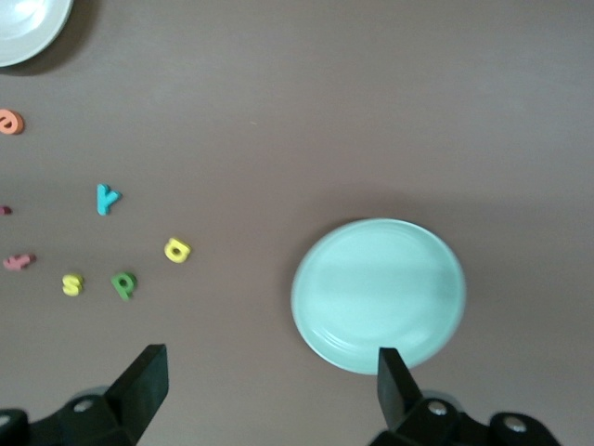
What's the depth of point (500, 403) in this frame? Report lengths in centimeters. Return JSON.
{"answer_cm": 48.1}
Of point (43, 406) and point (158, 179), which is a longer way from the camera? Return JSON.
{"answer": "point (43, 406)"}
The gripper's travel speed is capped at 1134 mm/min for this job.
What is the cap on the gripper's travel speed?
1134 mm/min
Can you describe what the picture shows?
A view from above of a plain grey-brown surface with a pale mint plate, part of a white dish, several small colorful letters and two black gripper fingers at the bottom edge.
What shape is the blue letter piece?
It is shaped like the letter Y.
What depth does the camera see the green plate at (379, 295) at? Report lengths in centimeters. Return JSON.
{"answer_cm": 43.8}
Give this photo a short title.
Tabletop with scattered colorful letters
